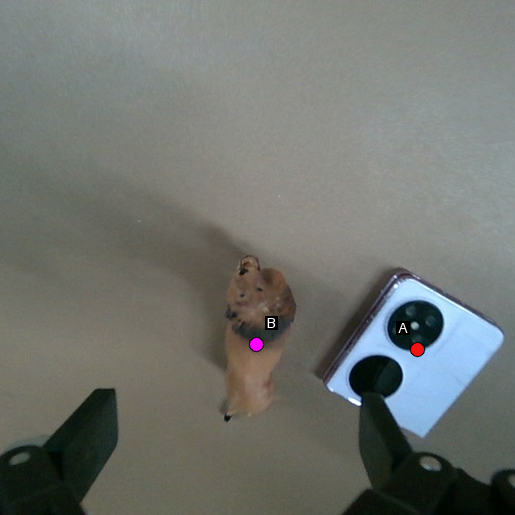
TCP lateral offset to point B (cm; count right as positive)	0.7
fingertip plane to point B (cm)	2.8
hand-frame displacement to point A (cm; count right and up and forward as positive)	(9.7, 0.6, 7.3)
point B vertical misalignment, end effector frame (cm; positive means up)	2.2
